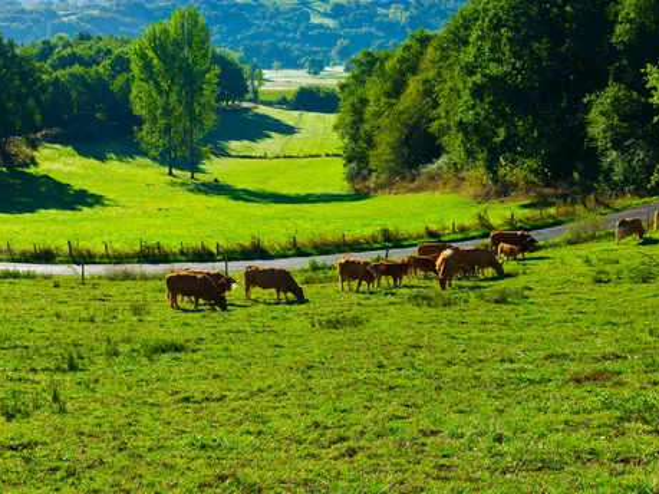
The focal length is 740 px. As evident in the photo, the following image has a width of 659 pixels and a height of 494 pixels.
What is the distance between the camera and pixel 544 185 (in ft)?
224

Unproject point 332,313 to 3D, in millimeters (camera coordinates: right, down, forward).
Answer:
(104, 2559, 28590)

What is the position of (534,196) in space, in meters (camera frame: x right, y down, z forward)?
(18.12, -4.51, 66.89)

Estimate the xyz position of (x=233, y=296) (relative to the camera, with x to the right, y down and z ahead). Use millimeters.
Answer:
(-4517, 2326, 34783)

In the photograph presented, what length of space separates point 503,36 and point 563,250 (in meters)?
28.7

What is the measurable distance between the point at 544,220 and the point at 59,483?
46.8 m

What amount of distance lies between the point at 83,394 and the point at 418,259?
2198 centimetres

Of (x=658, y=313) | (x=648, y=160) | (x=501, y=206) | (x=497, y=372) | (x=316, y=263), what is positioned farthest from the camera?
(x=501, y=206)

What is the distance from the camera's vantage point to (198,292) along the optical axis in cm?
3104

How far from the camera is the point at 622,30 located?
5723 cm

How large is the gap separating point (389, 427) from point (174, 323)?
44.7 ft

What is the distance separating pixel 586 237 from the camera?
45.5m

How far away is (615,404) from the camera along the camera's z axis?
16.6m

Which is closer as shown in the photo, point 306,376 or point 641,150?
point 306,376

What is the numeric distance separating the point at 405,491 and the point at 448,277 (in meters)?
22.4

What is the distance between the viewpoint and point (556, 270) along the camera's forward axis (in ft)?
119

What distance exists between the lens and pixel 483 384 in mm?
18735

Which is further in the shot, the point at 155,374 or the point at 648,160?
the point at 648,160

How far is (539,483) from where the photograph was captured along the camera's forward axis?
42.1ft

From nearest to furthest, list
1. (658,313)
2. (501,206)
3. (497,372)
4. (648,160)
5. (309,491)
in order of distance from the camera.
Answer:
(309,491) < (497,372) < (658,313) < (648,160) < (501,206)

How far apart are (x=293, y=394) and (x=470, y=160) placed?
56.3 meters

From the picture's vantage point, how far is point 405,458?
549 inches

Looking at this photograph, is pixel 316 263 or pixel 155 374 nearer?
pixel 155 374
